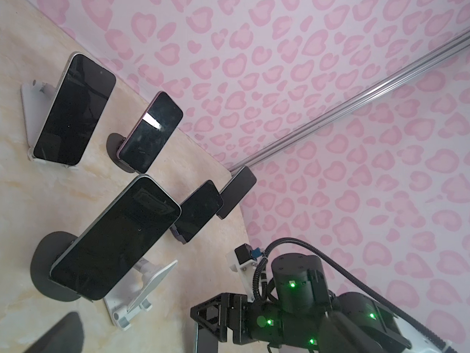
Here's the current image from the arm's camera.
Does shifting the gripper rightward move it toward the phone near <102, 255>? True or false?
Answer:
false
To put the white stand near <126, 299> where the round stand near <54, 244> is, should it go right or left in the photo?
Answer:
left
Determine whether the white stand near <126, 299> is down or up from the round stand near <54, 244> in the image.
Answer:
down
